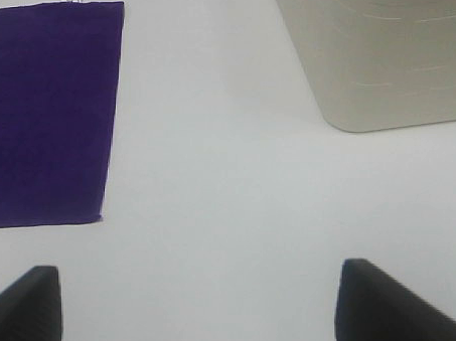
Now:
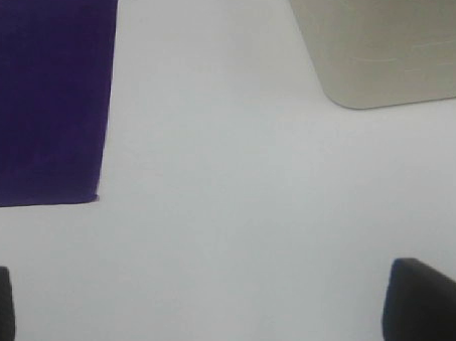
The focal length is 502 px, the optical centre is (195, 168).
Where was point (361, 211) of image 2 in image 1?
[361, 231]
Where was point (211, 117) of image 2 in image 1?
[213, 140]
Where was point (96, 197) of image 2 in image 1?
[100, 217]
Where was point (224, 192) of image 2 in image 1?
[226, 212]
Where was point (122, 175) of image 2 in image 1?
[126, 196]
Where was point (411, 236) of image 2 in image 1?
[410, 255]
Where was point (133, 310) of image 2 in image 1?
[136, 328]
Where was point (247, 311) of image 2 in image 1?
[249, 329]
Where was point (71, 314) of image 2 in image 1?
[75, 332]
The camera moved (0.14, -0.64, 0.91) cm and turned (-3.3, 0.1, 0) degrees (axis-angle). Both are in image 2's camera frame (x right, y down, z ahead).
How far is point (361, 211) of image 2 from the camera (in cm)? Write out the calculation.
In image 1: (361, 231)
Lens distortion: small
Without the rotation = (361, 231) rotated by (3.3, -0.1, 0) degrees = (359, 202)
Parallax in y = 202 - 211 = -9 px, too small to triangulate
Depth by eye ≈ 36.9 cm
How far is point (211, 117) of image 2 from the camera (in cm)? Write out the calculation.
In image 1: (213, 140)
Lens distortion: small
Without the rotation = (213, 140) rotated by (3.3, -0.1, 0) degrees = (212, 111)
Parallax in y = 111 - 117 = -6 px, too small to triangulate
Depth by eye ≈ 43.2 cm
